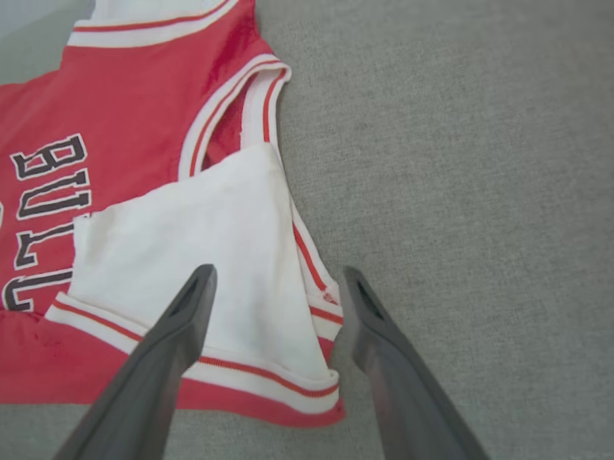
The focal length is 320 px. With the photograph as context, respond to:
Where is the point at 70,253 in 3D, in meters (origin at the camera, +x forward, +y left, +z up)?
(0.176, 0.142, -0.015)

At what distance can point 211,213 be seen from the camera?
158 mm

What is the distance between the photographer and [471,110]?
0.17 m

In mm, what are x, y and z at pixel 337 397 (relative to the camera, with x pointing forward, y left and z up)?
(136, -13, -72)

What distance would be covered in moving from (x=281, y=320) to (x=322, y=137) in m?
0.10

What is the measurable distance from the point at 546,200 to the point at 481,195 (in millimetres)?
26

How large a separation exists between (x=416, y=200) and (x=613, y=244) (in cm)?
8.0

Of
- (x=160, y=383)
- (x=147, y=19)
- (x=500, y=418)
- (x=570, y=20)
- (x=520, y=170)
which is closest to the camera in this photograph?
(x=160, y=383)

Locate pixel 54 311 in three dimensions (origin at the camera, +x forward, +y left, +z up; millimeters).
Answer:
(162, 141, -46)

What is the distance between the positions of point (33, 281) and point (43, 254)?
0.02 meters

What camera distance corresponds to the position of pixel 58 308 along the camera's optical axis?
16.2 centimetres

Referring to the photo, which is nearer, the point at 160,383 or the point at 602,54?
the point at 160,383

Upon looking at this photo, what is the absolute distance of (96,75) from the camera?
0.22 metres

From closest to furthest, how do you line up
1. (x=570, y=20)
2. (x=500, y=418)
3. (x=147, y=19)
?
(x=500, y=418) → (x=570, y=20) → (x=147, y=19)

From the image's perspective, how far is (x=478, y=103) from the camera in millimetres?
166

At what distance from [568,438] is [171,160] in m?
0.23

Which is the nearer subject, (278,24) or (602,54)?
(602,54)

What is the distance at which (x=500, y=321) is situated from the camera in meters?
0.14

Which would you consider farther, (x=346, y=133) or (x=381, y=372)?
(x=346, y=133)

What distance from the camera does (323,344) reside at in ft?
0.47

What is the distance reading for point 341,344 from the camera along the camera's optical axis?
0.14 meters

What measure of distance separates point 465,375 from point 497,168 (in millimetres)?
95

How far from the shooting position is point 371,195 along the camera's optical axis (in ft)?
0.52
